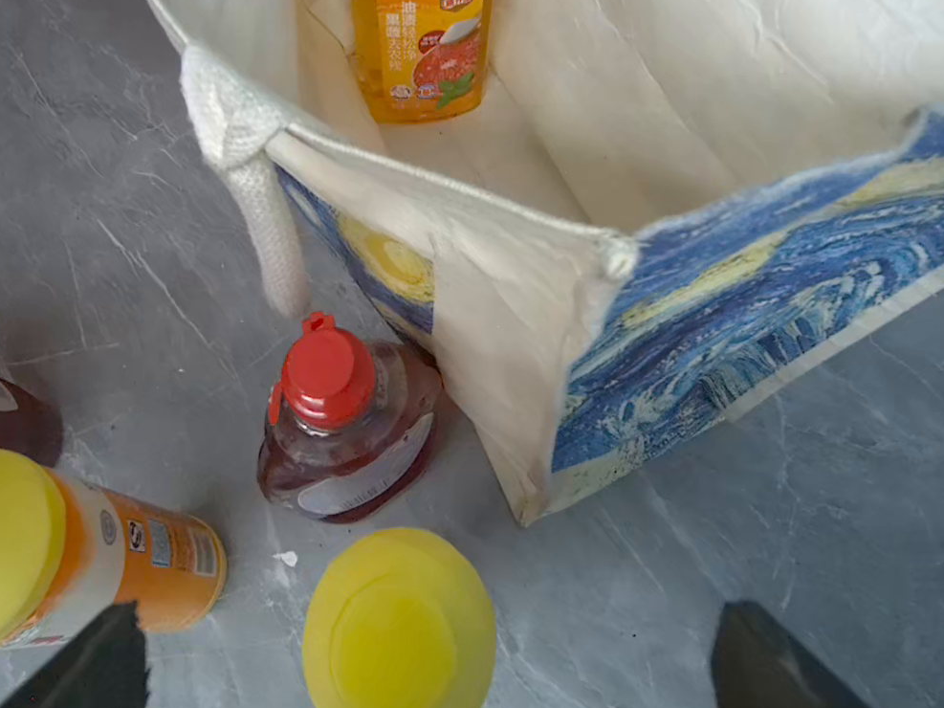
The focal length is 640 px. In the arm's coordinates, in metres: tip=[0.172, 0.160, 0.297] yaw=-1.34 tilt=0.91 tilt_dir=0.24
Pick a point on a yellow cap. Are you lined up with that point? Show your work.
Yellow cap: pixel (403, 613)
Spot straight below the gripper: (438, 625)
Offset right in the image ≈ -0.008 m
Offset up in the image ≈ 0.002 m
Image right, in the arm's axes = (cos(yaw), sin(yaw)) = (cos(-1.34), sin(-1.34)) = (0.229, -0.973)
Image up, in the arm's axes = (-sin(yaw), cos(yaw)) = (0.973, 0.229)
Move = offset right · image right + offset up · image up = -0.008 · (0.229, -0.973) + 0.002 · (0.973, 0.229) = (0.000, 0.008) m
Target = tip + move = (0.172, 0.160) + (0.000, 0.008) = (0.172, 0.168) m
Distance to move = √(0.000² + 0.008²) = 0.008 m
Lined up (within 0.02 m)? 0.008 < 0.02, so yes
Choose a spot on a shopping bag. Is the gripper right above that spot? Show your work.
Shopping bag: pixel (836, 39)
Spot straight below the gripper: (438, 625)
Offset right in the image ≈ 0.132 m
Offset up in the image ≈ 0.162 m
Image right, in the arm's axes = (cos(yaw), sin(yaw)) = (cos(-1.34), sin(-1.34)) = (0.229, -0.973)
Image up, in the arm's axes = (-sin(yaw), cos(yaw)) = (0.973, 0.229)
Move = offset right · image right + offset up · image up = 0.132 · (0.229, -0.973) + 0.162 · (0.973, 0.229) = (0.188, -0.091) m
Target = tip + move = (0.172, 0.160) + (0.188, -0.091) = (0.360, 0.069) m
Distance to move = √(0.188² + (-0.091)²) = 0.209 m
Lined up (within 0.02 m)? 0.209 ≥ 0.02, so no
